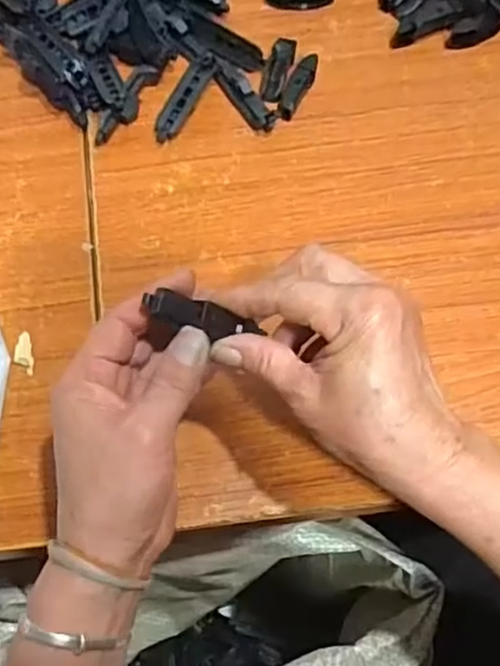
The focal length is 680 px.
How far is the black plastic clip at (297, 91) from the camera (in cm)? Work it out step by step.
Endpoints: (314, 53), (280, 118)
Actual size ≈ 5.4 cm
Apparent size = sqrt((314 - 280)^2 + (118 - 53)^2) = 73 px
Depth = focal length * actual size / apparent size = 680 * 5.4 / 73 = 50.3 cm
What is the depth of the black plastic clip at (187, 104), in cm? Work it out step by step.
Endpoints: (210, 56), (157, 142)
Actual size ≈ 7.4 cm
Apparent size = sqrt((210 - 157)^2 + (142 - 56)^2) = 101 px
Depth = focal length * actual size / apparent size = 680 * 7.4 / 101 = 49.8 cm
